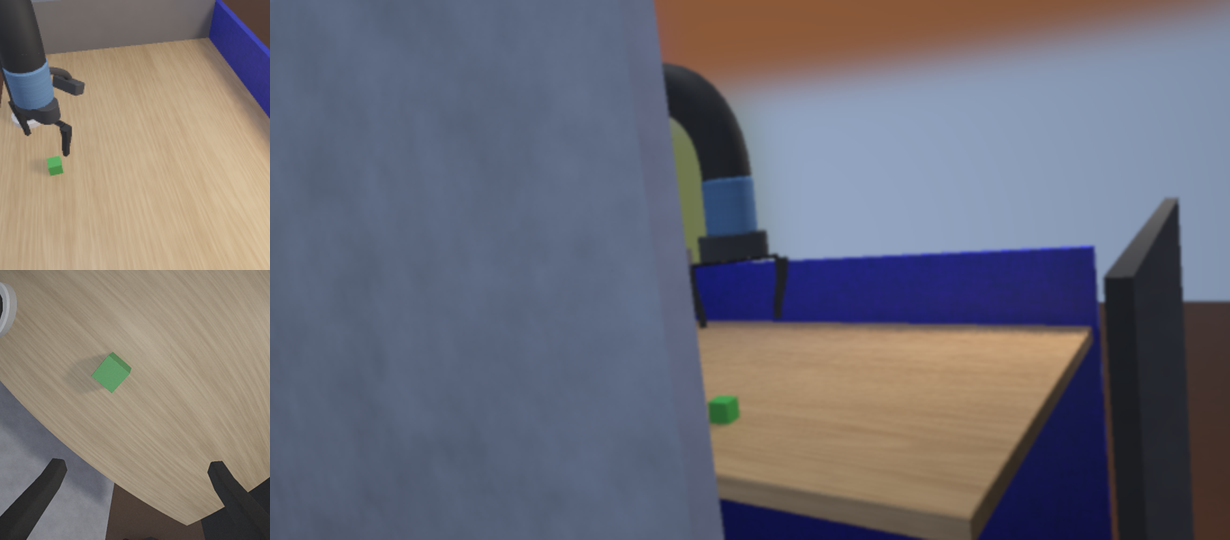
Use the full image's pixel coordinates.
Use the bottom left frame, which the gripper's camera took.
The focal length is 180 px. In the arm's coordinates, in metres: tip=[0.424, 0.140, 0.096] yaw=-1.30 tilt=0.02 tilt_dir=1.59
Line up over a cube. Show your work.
Cube: pixel (112, 371)
Where the gripper would land: (140, 392)
Error right in the image ~ -0.033 m
Error up in the image ~ 0.035 m
Image right, in the arm's axes = (cos(yaw), sin(yaw)) = (cos(-1.30), sin(-1.30)) = (0.267, -0.964)
Image up, in the arm's axes = (-sin(yaw), cos(yaw)) = (0.964, 0.267)
Move = error right * image right + error up * image up = -0.033 * (0.267, -0.964) + 0.035 * (0.964, 0.267) = (0.025, 0.041) m
Target = tip + move = (0.424, 0.140) + (0.025, 0.041) = (0.449, 0.181) m
Length of the move = sqrt(0.025**2 + 0.041**2) = 0.048 m
Lined up before the move (within 0.02 m)? 0.048 >= 0.02, so no
